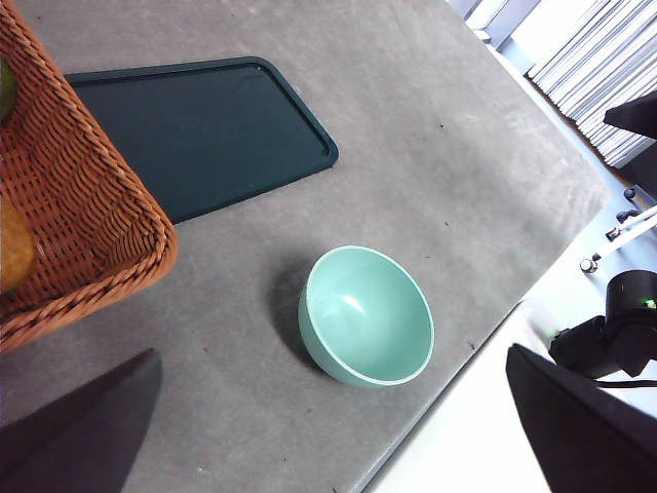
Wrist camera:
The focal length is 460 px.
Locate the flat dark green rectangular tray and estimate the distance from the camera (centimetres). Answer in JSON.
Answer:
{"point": [194, 134], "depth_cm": 44.4}
